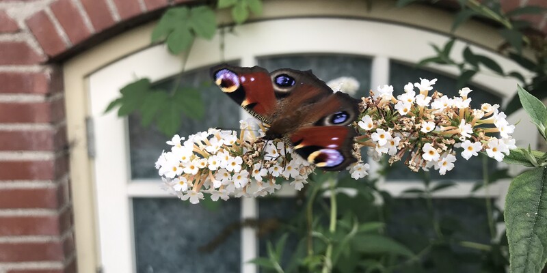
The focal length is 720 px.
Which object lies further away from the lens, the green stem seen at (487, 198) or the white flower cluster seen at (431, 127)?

I'd go with the green stem.

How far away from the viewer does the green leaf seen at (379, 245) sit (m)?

0.385 meters or so.

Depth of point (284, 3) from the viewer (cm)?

Looks like 44.1 centimeters.

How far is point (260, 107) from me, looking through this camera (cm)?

About 30.1 centimeters from the camera.

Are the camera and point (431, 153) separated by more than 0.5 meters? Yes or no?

No.

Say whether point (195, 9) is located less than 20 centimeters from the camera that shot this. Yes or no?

No.

